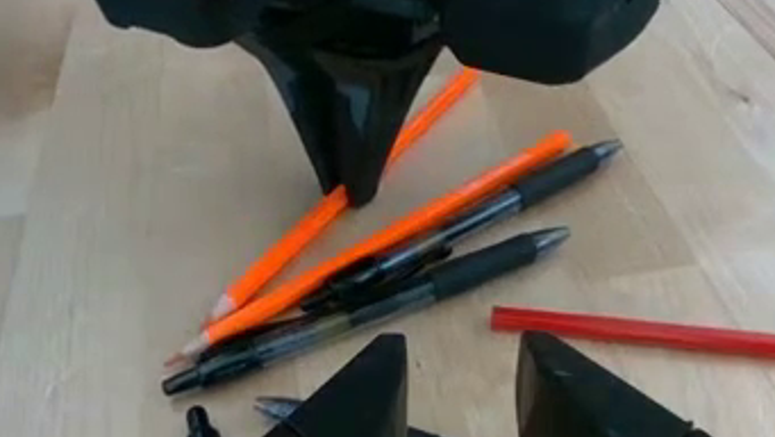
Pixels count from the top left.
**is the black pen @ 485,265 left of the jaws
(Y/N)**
N.

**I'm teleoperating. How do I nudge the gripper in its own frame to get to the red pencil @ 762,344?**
Right 4.0 inches; down 2.1 inches; forward 4.2 inches.

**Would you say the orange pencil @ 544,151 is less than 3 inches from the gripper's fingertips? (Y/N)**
N.

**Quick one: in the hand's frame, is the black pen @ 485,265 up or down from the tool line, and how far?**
Down 1.5 inches.

